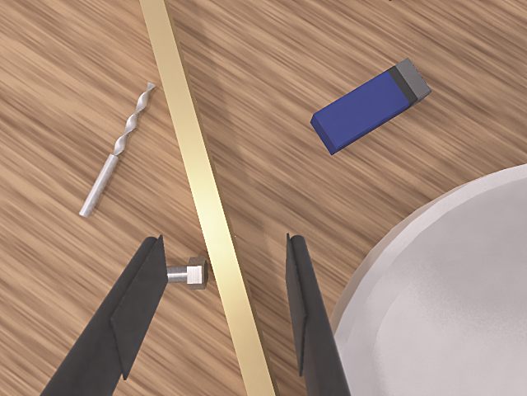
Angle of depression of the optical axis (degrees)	83
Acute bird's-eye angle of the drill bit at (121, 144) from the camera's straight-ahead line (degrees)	25
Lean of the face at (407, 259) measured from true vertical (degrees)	45
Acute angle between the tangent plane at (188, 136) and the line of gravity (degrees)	90
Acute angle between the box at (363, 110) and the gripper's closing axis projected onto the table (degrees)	31
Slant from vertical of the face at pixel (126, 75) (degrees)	90
